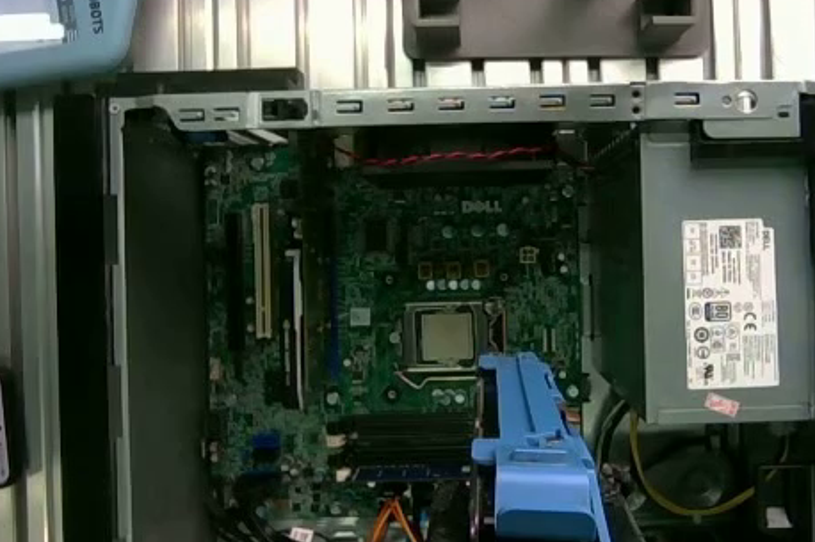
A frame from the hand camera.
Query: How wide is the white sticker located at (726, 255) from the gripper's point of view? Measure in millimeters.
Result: 42 millimetres
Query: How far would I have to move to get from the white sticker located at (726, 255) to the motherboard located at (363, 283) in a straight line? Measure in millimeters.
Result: I'd say 234 millimetres.
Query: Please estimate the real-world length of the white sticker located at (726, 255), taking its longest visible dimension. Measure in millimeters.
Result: I make the white sticker located at (726, 255) about 77 millimetres.
